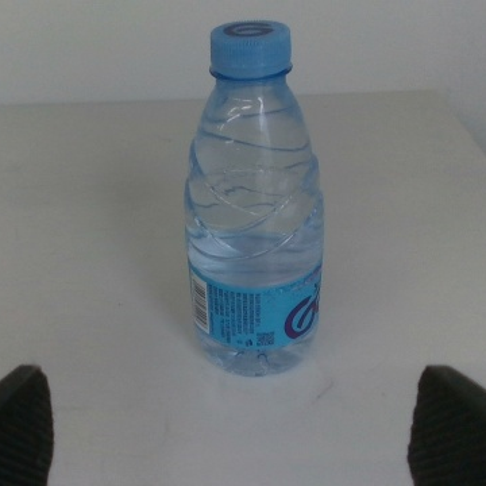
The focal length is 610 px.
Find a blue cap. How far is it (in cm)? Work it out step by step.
Position in the image: (250, 42)
Edges: (211, 49), (290, 49)
Size in the image = 290 - 211 = 79 px
Real size ≈ 3.0 cm
Depth = focal length * real size / size in the image = 610 * 3.0 / 79 = 23.2 cm
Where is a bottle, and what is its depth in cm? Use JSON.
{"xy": [253, 201], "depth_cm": 25.1}
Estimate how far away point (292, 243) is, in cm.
26.3
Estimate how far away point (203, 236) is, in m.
0.269
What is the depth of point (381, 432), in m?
0.275
